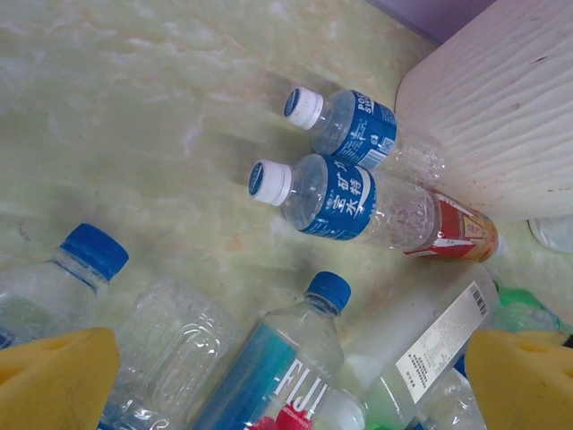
teleop check: sideways distance from claw to the Fiji bottle seen at (278, 386)? [inches] Positive means right.
-0.3
What distance along the pointing axis separates the jaws from the red-labelled bottle seen at (452, 228)? [inches]
8.0
In the direction the fingers point, how far is the Fiji bottle seen at (278, 386) ahead of the jaws? [inches]
2.4
Which way is the red-labelled bottle seen at (452, 228) from the fingertips, left or right, and how far? [inches] Positive means right.
5.7
How far vertically does the Fiji bottle seen at (278, 386) sit from the gripper's forward line, in the gripper's own frame? [inches] Count down as positive.
4.5
